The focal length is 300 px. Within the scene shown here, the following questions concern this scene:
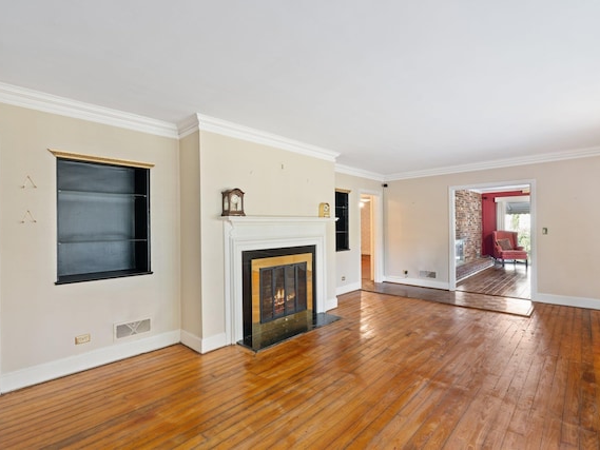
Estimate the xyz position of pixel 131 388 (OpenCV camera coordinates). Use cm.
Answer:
(-148, 143, 258)

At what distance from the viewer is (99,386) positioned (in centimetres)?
261

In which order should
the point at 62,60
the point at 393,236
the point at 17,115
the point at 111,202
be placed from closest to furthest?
the point at 62,60 < the point at 17,115 < the point at 111,202 < the point at 393,236

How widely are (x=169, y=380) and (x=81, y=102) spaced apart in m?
2.76

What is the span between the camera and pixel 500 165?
5.83m

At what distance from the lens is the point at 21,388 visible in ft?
8.34

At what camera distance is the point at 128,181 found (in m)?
3.42

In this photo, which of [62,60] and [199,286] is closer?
[62,60]

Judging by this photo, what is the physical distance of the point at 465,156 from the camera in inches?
214

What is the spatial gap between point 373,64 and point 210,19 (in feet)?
3.94

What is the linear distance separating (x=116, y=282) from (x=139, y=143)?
1535 millimetres

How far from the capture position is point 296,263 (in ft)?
14.3

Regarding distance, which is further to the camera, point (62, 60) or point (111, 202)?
point (111, 202)

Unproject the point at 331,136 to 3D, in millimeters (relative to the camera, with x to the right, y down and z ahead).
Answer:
(420, -1204, 4107)

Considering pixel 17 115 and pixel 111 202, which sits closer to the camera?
pixel 17 115

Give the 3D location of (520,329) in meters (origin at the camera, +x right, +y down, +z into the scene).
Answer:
(2.91, 1.38, 4.09)

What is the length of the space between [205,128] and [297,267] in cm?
224

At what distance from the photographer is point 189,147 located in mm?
3464

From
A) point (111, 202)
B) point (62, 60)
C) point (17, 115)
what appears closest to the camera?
point (62, 60)

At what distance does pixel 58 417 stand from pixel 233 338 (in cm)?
170

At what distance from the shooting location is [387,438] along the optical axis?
201 centimetres

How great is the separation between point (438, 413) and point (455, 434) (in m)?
0.23

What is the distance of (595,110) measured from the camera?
10.9 feet
